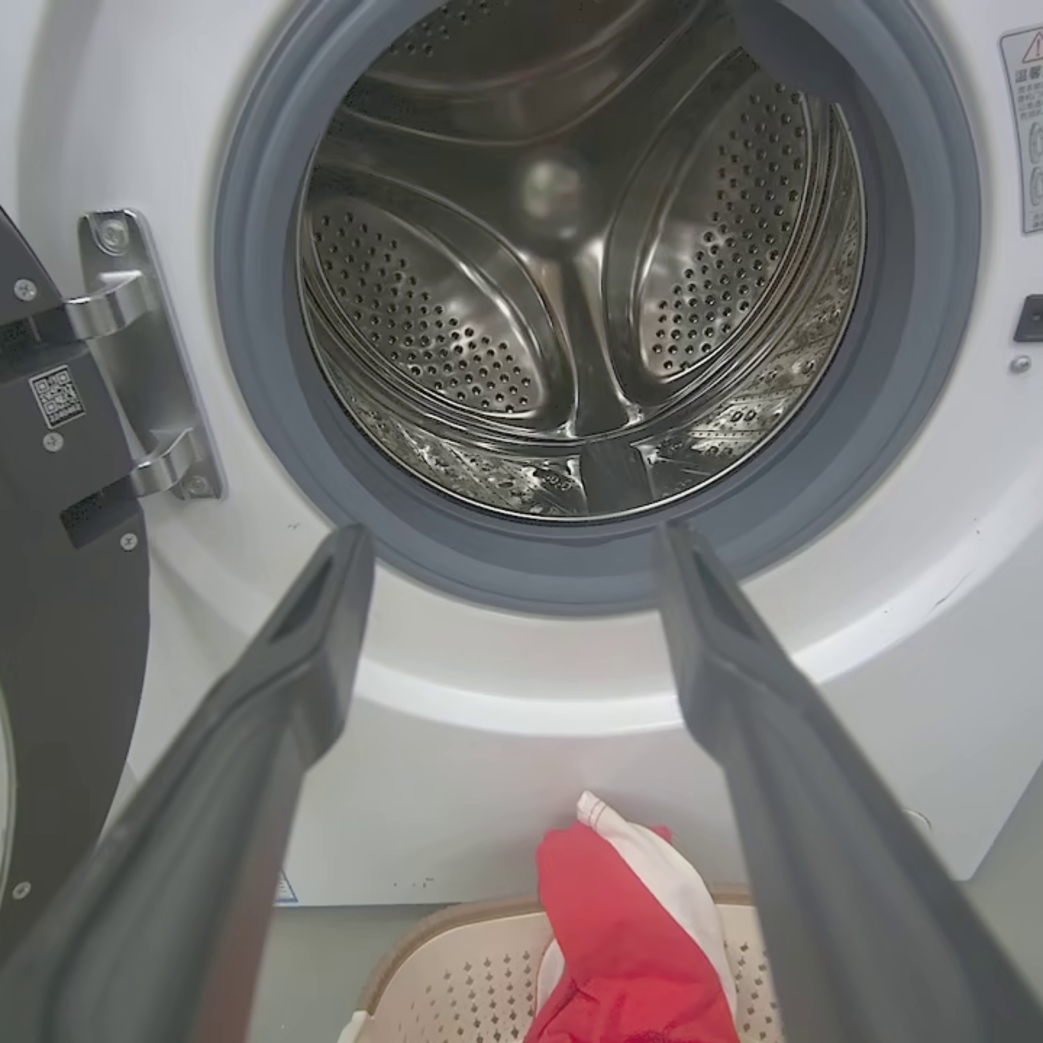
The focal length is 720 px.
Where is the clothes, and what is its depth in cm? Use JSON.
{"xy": [626, 940], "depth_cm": 42.1}
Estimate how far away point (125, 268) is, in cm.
30.6
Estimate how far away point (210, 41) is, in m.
0.27
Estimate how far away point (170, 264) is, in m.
0.31
